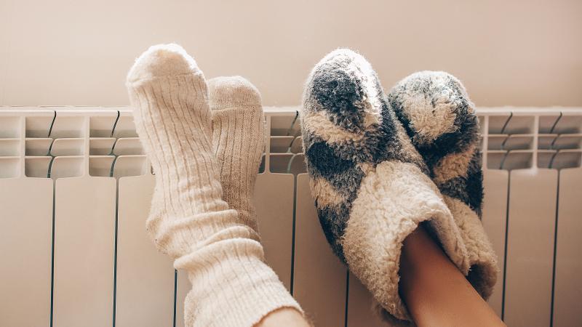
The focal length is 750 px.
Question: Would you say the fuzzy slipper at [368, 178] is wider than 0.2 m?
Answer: No.

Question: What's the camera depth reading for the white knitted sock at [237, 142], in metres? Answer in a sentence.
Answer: I'd estimate 0.858 m.

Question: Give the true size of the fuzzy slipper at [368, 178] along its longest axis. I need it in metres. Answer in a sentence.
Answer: I'd guess 0.295 m.

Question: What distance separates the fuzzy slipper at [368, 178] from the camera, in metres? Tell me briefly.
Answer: Looks like 0.810 m.

